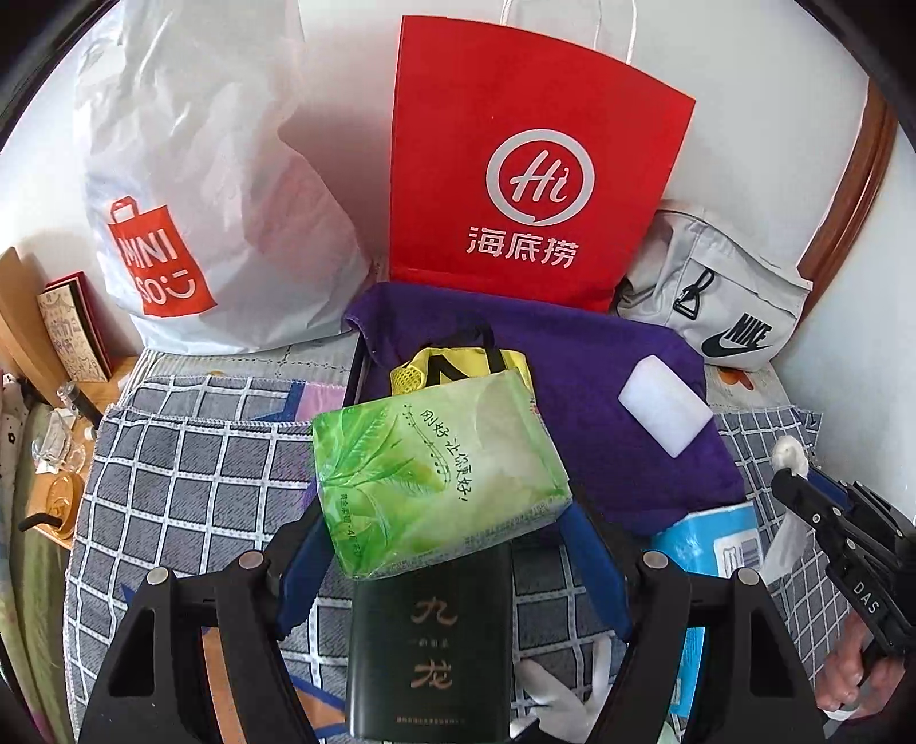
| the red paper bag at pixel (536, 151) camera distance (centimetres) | 20 |
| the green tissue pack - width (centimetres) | 5 |
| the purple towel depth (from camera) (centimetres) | 33 |
